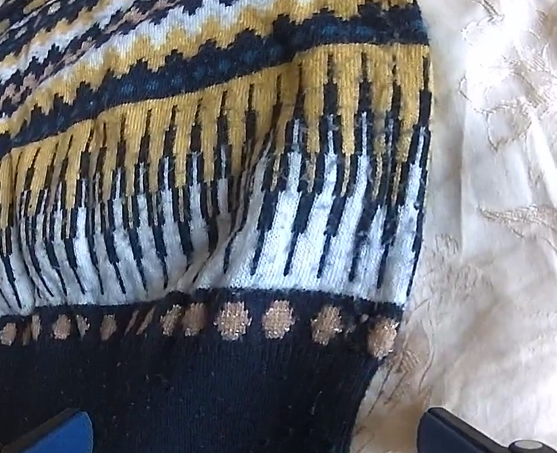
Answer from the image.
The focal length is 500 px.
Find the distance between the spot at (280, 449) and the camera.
approximately 14.8 centimeters

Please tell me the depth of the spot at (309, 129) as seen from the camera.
approximately 16.1 centimeters

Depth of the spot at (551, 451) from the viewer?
approximately 7.9 centimeters

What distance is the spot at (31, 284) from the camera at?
approximately 21.8 centimeters

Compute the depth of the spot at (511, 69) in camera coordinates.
approximately 16.1 centimeters

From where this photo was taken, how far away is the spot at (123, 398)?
approximately 17.2 centimeters

